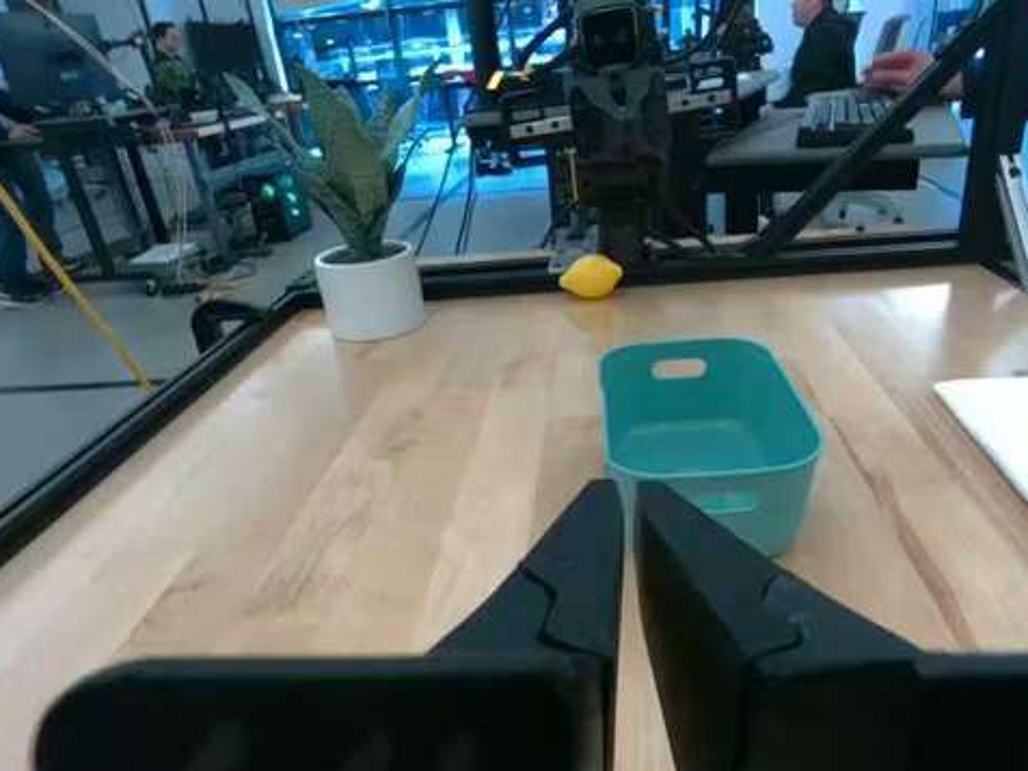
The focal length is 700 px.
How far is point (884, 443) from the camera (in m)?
0.419
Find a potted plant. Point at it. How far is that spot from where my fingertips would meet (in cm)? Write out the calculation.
Where the fingertips would meet: at (632, 517), depth ≈ 11.0 cm
Potted plant: at (353, 180), depth ≈ 60.9 cm
Ahead = object depth - fingertip depth = 60.9 - 11.0 = 49.9 cm
Right of the fingertips ≈ -19.7 cm
Down from the fingertips ≈ -20.7 cm
Distance = sqrt(ahead^2 + right^2 + down^2) = sqrt(49.9^2 + (-19.7)^2 + (-20.7)^2) = 57.5 cm
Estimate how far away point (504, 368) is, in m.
0.572
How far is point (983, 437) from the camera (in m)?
0.405
